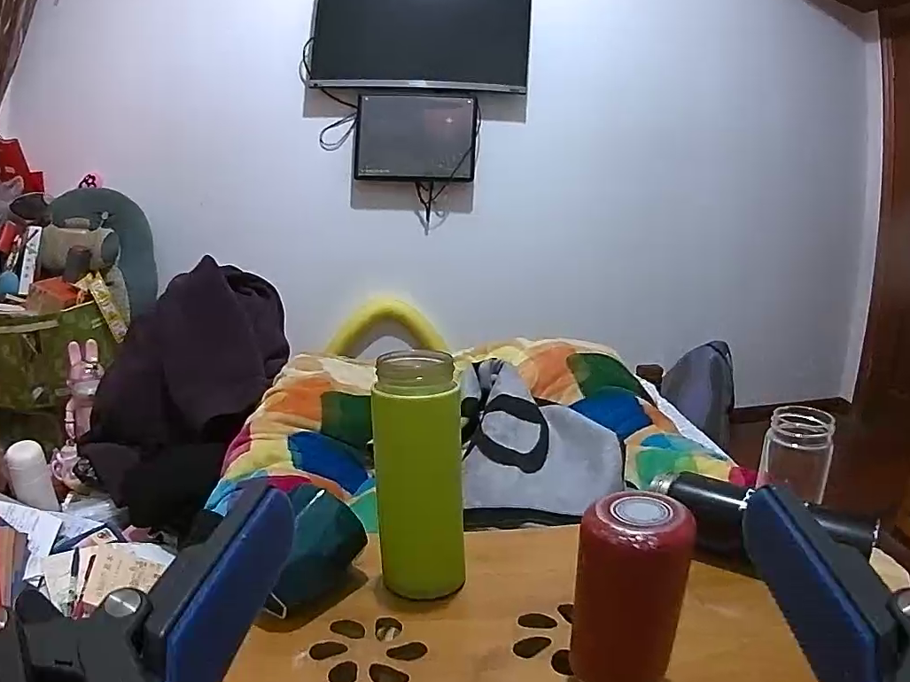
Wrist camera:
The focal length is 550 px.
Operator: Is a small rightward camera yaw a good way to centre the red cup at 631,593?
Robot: yes
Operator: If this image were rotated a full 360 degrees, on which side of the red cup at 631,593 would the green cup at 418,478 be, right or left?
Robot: left
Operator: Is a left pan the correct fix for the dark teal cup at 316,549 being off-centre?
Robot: yes
